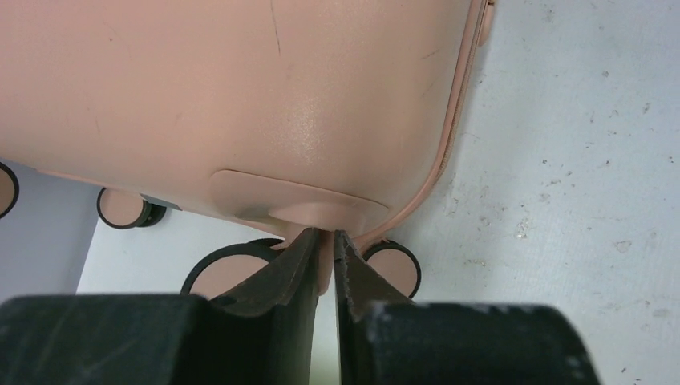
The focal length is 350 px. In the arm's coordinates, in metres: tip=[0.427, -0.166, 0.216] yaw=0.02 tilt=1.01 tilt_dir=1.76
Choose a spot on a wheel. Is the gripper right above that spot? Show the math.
Wheel: pixel (388, 257)
Where the gripper would land: (385, 234)
Error right in the picture ≈ 0.007 m
Error up in the picture ≈ -0.019 m
Picture right, in the arm's axes = (cos(yaw), sin(yaw)) = (cos(0.02), sin(0.02)) = (1.000, 0.020)
Picture up, in the arm's axes = (-sin(yaw), cos(yaw)) = (-0.020, 1.000)
Move = error right × picture right + error up × picture up = 0.007 × (1.000, 0.020) + (-0.019) × (-0.020, 1.000) = (0.007, -0.019) m
Target = tip + move = (0.427, -0.166) + (0.007, -0.019) = (0.434, -0.185) m
Length of the move = √(0.007² + (-0.019)²) = 0.02025 m
Lined up (within 0.02 m)? 0.02025 ≥ 0.02, so no
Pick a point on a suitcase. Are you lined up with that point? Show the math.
Suitcase: pixel (261, 112)
Where the gripper would land: (385, 234)
Error right in the picture ≈ -0.018 m
Error up in the picture ≈ 0.046 m
Picture right, in the arm's axes = (cos(yaw), sin(yaw)) = (cos(0.02), sin(0.02)) = (1.000, 0.020)
Picture up, in the arm's axes = (-sin(yaw), cos(yaw)) = (-0.020, 1.000)
Move = error right × picture right + error up × picture up = -0.018 × (1.000, 0.020) + 0.046 × (-0.020, 1.000) = (-0.019, 0.046) m
Target = tip + move = (0.427, -0.166) + (-0.019, 0.046) = (0.408, -0.120) m
Length of the move = √((-0.019)² + 0.046²) = 0.050 m
Lined up (within 0.02 m)? 0.050 ≥ 0.02, so no
